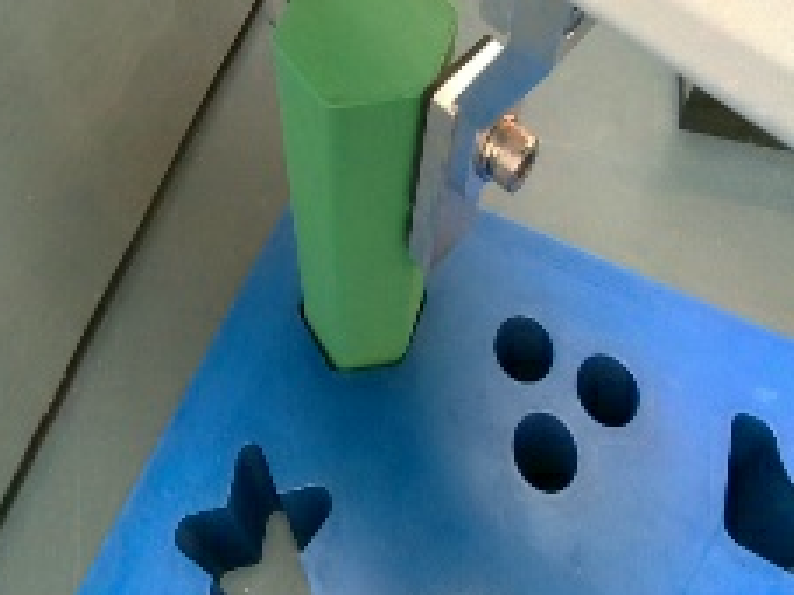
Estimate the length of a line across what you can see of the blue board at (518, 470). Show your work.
Real span ≈ 19.2 cm
Edges: (148, 470), (781, 470)
Span in pixels = 781 − 148 = 633 px
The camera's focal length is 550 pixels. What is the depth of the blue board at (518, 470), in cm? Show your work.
Depth = focal length × real span ÷ span in pixels = 550 × 19.2 ÷ 633 = 16.7 cm
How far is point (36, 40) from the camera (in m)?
0.250
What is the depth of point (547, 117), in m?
0.293
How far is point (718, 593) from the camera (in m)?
0.143
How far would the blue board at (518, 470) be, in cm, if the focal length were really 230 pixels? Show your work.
Depth = focal length × real span ÷ span in pixels = 230 × 19.2 ÷ 633 = 7.0 cm
